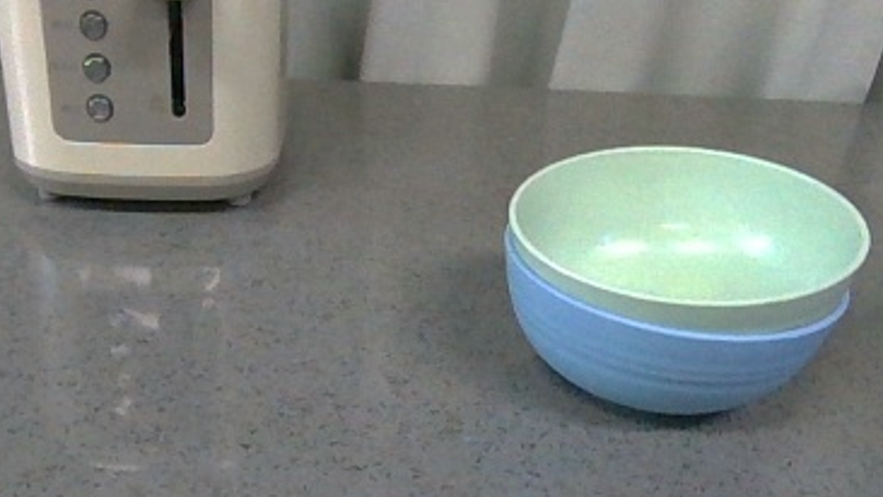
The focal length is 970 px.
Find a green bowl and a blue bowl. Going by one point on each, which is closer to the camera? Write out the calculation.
Green bowl: at (671, 235), depth ≈ 44.4 cm
Blue bowl: at (623, 360), depth ≈ 35.6 cm
Comparison: 35.6 < 44.4
Closer to the camera: blue bowl
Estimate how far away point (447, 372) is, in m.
0.41
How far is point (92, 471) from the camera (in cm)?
34.7
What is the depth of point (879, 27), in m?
0.74
